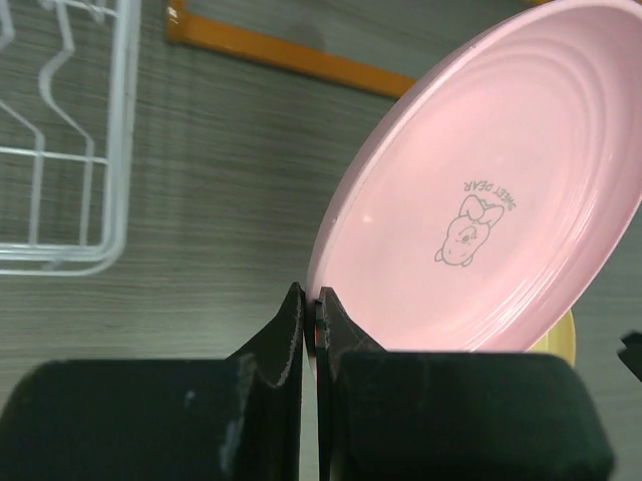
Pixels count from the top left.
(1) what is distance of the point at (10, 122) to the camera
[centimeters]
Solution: Close to 27.1 cm.
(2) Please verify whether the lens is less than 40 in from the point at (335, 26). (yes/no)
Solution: Yes.
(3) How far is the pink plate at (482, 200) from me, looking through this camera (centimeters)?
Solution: It's 18.4 cm away.
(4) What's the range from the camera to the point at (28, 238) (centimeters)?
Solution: I'd estimate 27.1 cm.
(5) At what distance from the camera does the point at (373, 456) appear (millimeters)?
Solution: About 31 mm.
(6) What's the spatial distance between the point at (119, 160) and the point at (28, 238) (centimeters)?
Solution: roughly 8.3 cm
